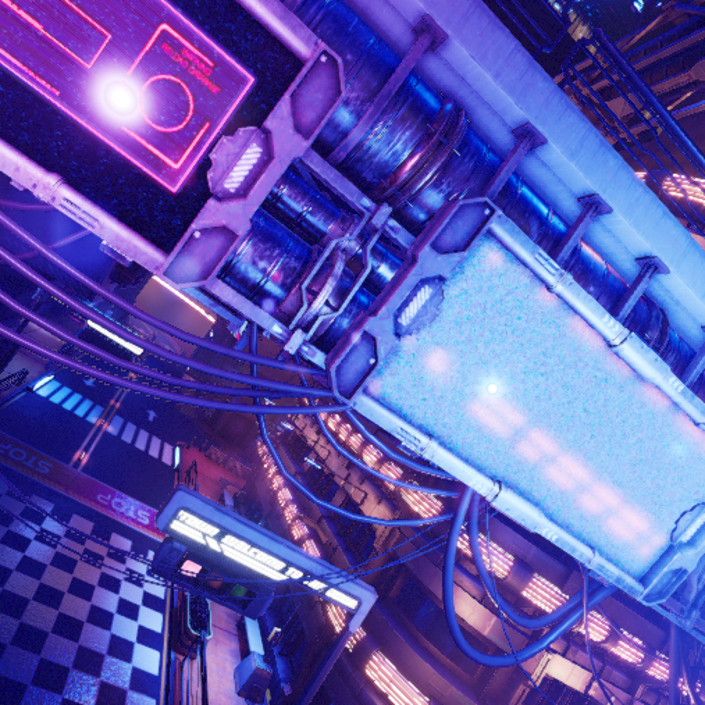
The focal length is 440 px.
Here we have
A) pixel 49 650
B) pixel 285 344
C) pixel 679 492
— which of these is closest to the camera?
pixel 285 344

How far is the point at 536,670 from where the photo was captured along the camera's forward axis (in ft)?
46.0

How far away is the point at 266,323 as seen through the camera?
5969 millimetres

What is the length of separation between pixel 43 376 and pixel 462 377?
32182 mm

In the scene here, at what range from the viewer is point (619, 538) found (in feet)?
25.7

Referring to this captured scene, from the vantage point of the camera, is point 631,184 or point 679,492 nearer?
point 631,184

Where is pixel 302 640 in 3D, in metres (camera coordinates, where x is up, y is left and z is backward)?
(-11.33, 2.07, -18.29)

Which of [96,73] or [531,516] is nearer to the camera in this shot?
[96,73]

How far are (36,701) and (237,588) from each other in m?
7.07

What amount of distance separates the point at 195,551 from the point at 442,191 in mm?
8163

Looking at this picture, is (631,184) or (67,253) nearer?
(631,184)

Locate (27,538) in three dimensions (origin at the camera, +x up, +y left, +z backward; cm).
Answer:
(-674, 1185, -1574)

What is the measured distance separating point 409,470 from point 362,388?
11.8 meters

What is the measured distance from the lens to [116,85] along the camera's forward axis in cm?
424

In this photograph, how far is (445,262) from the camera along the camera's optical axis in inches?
217

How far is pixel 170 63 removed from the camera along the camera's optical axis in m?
4.30

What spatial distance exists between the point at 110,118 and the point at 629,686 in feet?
71.5

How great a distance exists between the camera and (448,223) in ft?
18.0

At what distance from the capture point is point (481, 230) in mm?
5519

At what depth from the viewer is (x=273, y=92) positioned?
4.63 meters

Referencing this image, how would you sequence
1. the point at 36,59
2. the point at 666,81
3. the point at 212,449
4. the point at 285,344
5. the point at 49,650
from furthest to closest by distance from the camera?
1. the point at 212,449
2. the point at 666,81
3. the point at 49,650
4. the point at 285,344
5. the point at 36,59

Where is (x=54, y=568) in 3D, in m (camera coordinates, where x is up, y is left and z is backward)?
(-7.58, 10.55, -15.46)

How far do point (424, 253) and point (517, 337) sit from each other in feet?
6.24
